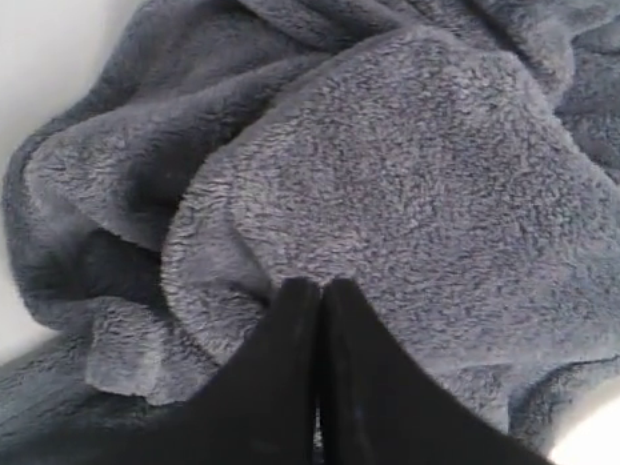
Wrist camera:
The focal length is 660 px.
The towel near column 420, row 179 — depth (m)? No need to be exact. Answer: 0.20
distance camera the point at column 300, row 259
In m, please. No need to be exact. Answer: 0.21
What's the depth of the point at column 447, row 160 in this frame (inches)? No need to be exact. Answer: 8
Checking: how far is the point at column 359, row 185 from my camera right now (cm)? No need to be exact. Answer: 21
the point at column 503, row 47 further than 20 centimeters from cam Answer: yes
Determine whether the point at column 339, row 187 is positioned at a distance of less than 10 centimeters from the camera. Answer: no
